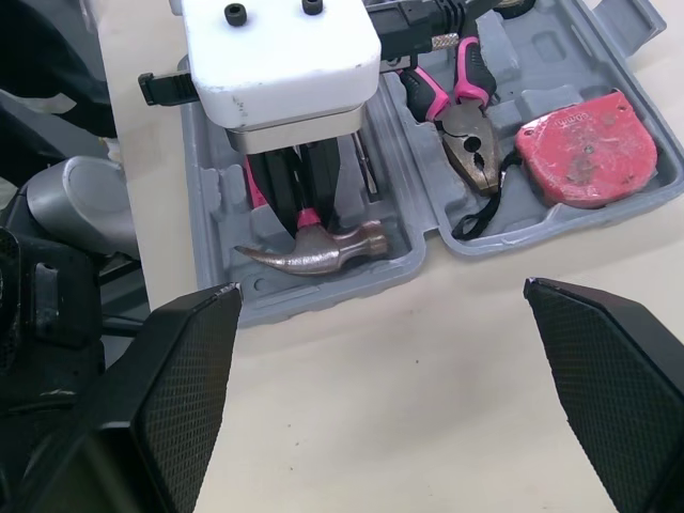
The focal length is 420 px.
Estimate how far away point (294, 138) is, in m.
0.117
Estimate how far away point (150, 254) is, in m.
0.255
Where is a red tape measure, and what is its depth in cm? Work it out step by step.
Pixel: (585, 146)
Edge pixels: (530, 177), (648, 130)
Apparent span = √((648 - 530)² + (177 - 130)²) = 127 px
Actual span ≈ 6.0 cm
Distance = focal length × actual span / apparent span = 420 × 6.0 / 127 = 19.8 cm
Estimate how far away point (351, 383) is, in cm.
20.8
